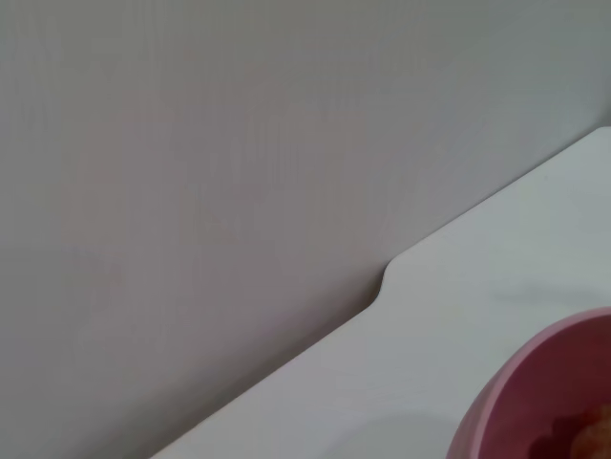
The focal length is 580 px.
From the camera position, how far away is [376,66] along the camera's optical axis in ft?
1.09

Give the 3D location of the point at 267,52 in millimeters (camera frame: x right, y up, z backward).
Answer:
(-15, 84, -272)

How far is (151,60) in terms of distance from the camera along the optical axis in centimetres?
23.2

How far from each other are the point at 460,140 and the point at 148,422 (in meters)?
0.30

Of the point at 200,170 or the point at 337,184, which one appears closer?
the point at 200,170

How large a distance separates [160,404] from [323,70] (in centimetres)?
22.0

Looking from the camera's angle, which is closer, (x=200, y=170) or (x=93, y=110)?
(x=93, y=110)

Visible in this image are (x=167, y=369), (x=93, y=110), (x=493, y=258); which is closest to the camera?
(x=93, y=110)

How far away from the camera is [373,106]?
1.153ft

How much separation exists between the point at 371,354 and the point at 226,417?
4.22 inches

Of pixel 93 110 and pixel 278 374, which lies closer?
pixel 93 110

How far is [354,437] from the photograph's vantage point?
0.35 meters

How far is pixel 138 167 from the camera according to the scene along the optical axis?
0.26 meters

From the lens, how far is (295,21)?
273 mm

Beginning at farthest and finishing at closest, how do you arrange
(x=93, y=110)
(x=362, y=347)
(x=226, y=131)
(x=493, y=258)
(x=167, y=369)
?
(x=493, y=258) > (x=362, y=347) > (x=167, y=369) > (x=226, y=131) > (x=93, y=110)

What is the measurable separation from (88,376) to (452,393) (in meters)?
0.22

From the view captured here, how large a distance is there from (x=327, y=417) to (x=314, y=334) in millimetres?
95

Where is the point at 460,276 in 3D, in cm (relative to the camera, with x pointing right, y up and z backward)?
(12.8, -3.5, -46.3)

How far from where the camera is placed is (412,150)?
1.349 feet

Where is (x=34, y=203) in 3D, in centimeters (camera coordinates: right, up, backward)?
(-10.4, 1.1, -23.0)

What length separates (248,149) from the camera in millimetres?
296

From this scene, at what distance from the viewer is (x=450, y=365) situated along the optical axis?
39.5 cm
